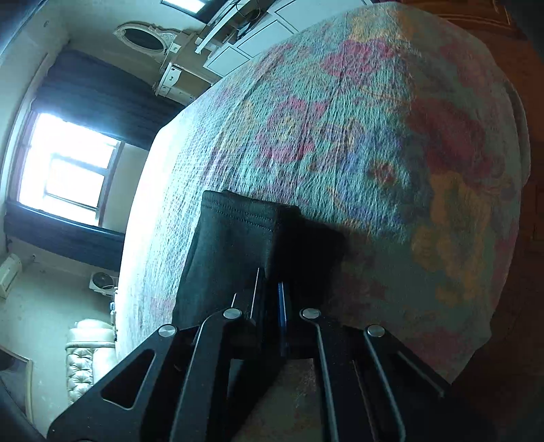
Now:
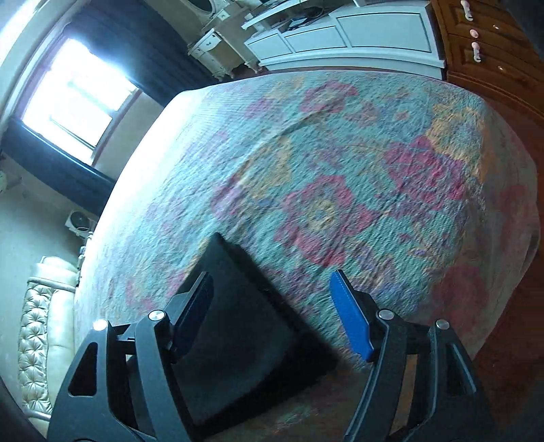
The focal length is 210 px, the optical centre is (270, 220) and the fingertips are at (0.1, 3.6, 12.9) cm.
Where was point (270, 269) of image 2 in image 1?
[257, 192]
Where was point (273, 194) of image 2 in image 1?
[246, 140]
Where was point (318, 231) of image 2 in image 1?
[287, 138]
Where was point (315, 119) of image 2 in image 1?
[265, 77]
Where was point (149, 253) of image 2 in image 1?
[162, 258]
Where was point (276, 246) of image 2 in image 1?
[257, 171]
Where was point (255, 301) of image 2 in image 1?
[244, 226]
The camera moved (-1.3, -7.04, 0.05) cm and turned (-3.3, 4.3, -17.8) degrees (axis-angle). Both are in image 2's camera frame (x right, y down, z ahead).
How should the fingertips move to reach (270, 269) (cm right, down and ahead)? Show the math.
In image 1: (257, 192)
Lens distortion: small
Corrected for the turn = (257, 192) rotated by (3.3, -4.3, 17.8) degrees = (252, 174)
Disparity in y = 174 - 269 = -95 px
Pixels from centre = 174 - 220 = -46 px
Depth = (focal length * move down - pixels from centre * move ahead) / disparity = (210 * (-7.04) - (-46) * 0.05) / (-95) = (-1478.4 - (-2.3)) / (-95) = -1476.1 / (-95) = 15.5 cm
Right of the camera = (x - centre x) * depth / focal length = (270 - 270) * 15.5 / 210 = 0.0 cm
Down from the camera = (y - centre y) * depth / focal length = (269 - 220) * 15.5 / 210 = 3.6 cm
From the fingertips = (right, down, depth) - fingertips = (0.0, 3.6, 15.5) - (0.1, 3.6, 12.9) = (-0.1, 0.0, 2.6) cm
Between the fingers? no
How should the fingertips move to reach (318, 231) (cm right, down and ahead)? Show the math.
In image 1: (287, 138)
Lens distortion: small
Corrected for the turn = (287, 138) rotated by (3.3, -4.3, 17.8) degrees = (298, 132)
Disparity in y = 132 - 231 = -99 px
Pixels from centre = 132 - 220 = -88 px
Depth = (focal length * move down - pixels from centre * move ahead) / disparity = (210 * (-7.04) - (-88) * 0.05) / (-99) = (-1478.4 - (-4.4)) / (-99) = -1474 / (-99) = 14.9 cm
Right of the camera = (x - centre x) * depth / focal length = (318 - 270) * 14.9 / 210 = 3.4 cm
Down from the camera = (y - centre y) * depth / focal length = (231 - 220) * 14.9 / 210 = 0.8 cm
From the fingertips = (right, down, depth) - fingertips = (3.4, 0.8, 14.9) - (0.1, 3.6, 12.9) = (3.3, -2.8, 2.0) cm
Between the fingers? no
